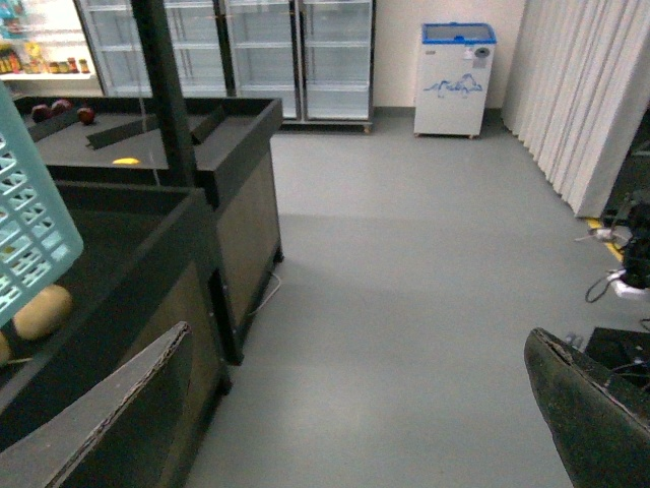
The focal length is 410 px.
Next, the distance between the surface at x=186, y=385 and the surface at x=136, y=402. (Unit: m)

0.022 meters

Which is further into the scene, the surface at x=39, y=270 or the surface at x=163, y=369?

the surface at x=39, y=270

how far is it the surface at x=12, y=260 to the surface at x=39, y=270
(Unit: m)

0.035 meters

what is distance of the surface at x=608, y=418 to the camera
(Unit: m)

0.073 meters

Along the viewing direction, how far away is the surface at x=568, y=410 in m?

0.083 meters

Which is nearer in depth, the surface at x=12, y=260 or the surface at x=136, y=402?

the surface at x=136, y=402

From where this photo was taken, how far away is the surface at x=186, y=385 in m?

0.096 meters

What's the length of the vector from the surface at x=608, y=418 to the surface at x=568, y=410 in m?

0.011 meters

